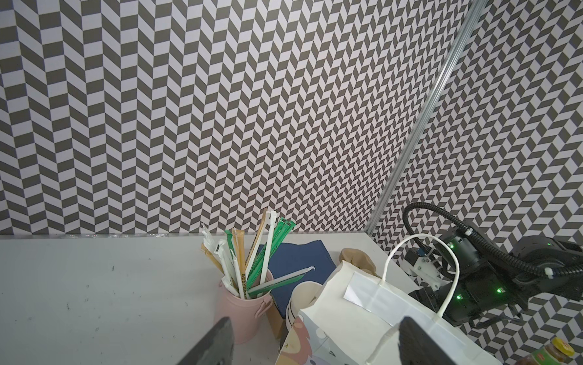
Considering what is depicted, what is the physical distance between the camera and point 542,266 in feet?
0.814

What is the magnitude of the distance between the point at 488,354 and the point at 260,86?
2.035ft

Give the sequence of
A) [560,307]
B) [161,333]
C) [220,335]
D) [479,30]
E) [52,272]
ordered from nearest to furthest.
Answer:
[220,335], [161,333], [52,272], [560,307], [479,30]

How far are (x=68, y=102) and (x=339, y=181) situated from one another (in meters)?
0.730

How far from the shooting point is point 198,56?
50.8 cm

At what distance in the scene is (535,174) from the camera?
582mm

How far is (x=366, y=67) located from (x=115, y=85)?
2.092 feet

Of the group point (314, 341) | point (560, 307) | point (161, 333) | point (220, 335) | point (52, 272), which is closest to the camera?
point (220, 335)

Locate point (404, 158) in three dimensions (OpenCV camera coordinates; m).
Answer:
(0.495, -0.095, 0.936)

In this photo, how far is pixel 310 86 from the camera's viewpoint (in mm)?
643

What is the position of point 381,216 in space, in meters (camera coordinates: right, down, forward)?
(0.440, 0.153, 1.033)

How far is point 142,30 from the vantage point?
1.497 feet

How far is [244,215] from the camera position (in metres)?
0.717

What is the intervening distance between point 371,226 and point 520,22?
822 mm

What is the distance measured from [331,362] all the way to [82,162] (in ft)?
1.937

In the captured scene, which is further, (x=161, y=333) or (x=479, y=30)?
(x=479, y=30)

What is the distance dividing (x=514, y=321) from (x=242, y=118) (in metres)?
0.942

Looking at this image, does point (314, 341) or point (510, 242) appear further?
point (510, 242)

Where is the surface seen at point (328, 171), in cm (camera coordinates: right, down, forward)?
(13.9, -3.3, 79.7)

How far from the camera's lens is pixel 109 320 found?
1.292 feet

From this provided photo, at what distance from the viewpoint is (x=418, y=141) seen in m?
0.911

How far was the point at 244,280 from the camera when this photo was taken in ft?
1.273

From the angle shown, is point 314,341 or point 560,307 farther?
point 560,307
